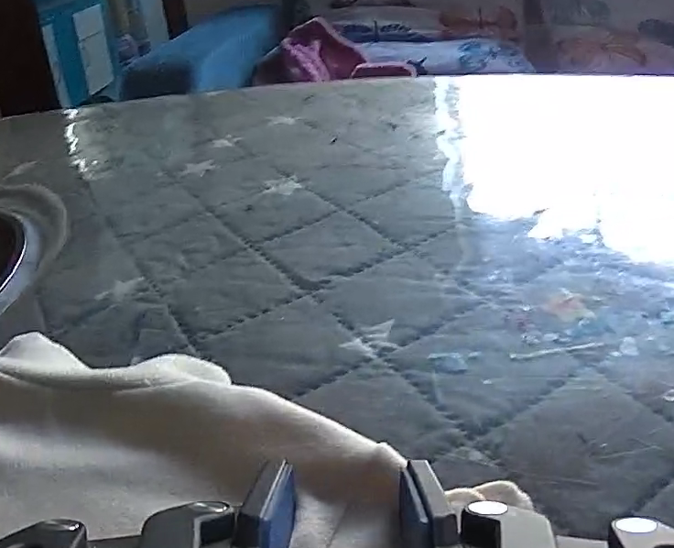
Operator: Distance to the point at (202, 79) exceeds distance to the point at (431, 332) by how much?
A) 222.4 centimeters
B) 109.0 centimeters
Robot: B) 109.0 centimeters
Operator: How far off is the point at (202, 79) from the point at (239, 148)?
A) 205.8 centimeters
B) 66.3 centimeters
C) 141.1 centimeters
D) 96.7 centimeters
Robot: D) 96.7 centimeters
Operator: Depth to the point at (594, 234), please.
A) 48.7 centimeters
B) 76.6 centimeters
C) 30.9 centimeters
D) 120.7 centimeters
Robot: C) 30.9 centimeters
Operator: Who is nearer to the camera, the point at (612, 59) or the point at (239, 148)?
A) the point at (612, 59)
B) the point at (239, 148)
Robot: B) the point at (239, 148)
